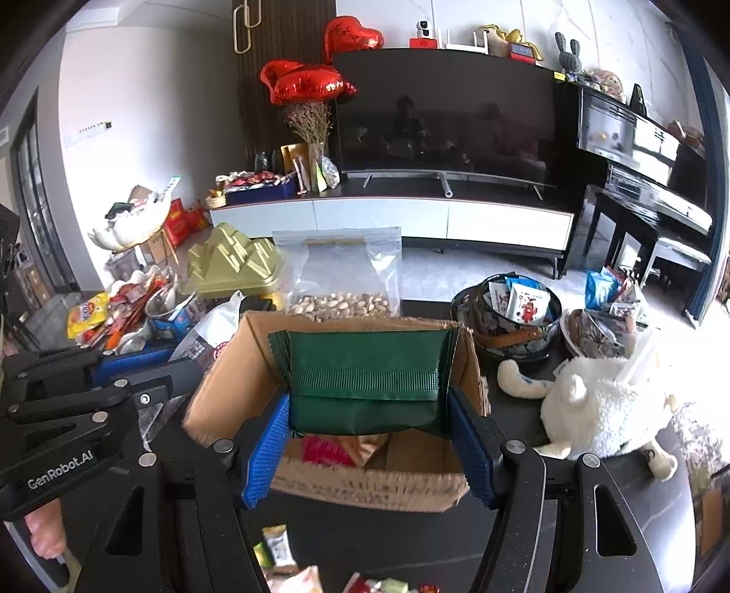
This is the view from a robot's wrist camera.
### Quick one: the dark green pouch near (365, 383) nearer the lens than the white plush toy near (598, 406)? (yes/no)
Yes.

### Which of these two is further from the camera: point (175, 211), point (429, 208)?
Point (175, 211).

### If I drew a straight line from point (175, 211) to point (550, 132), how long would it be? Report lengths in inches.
111.3 inches.

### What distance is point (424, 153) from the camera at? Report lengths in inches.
51.4 inches.

